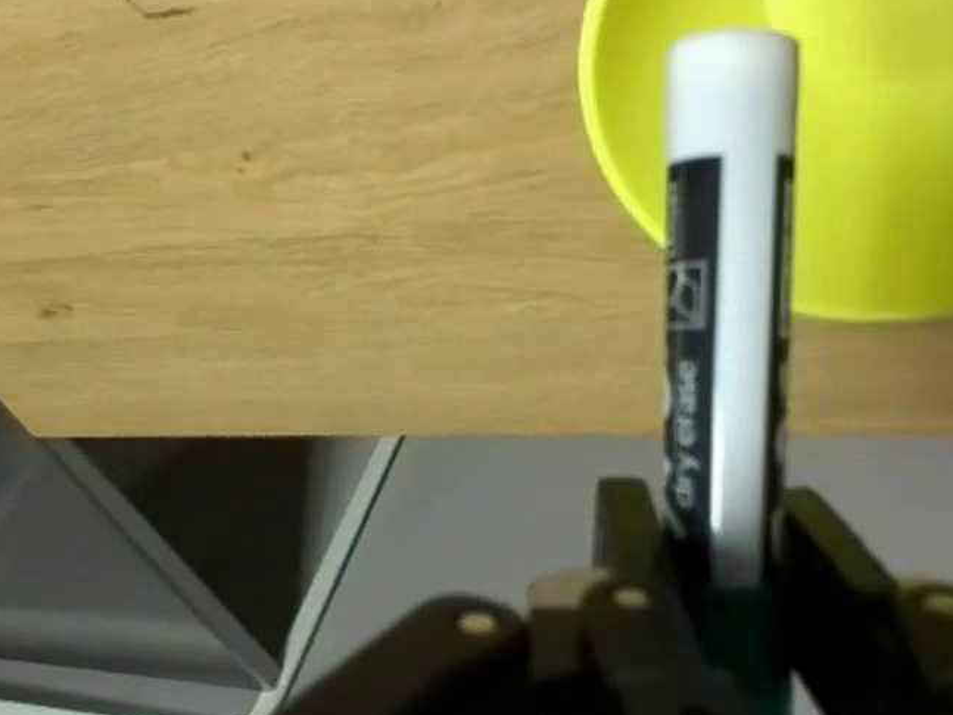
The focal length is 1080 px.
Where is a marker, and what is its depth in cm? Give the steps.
Pixel: (723, 307)
Opposite edges: (720, 655), (732, 30)
Apparent span = sqrt((732 - 720)**2 + (655 - 30)**2) = 625 px
Actual span ~ 8.4 cm
Depth = focal length * actual span / apparent span = 1080 * 8.4 / 625 = 14.5 cm
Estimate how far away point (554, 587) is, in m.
0.14
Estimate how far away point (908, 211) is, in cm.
36.0
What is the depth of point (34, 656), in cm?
110.3
